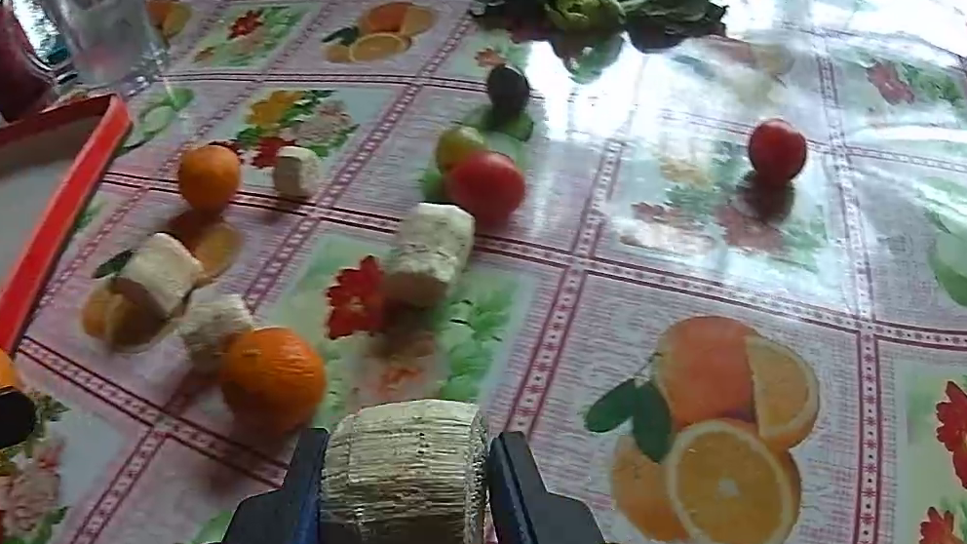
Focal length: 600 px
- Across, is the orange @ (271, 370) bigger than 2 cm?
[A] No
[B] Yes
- [B] Yes
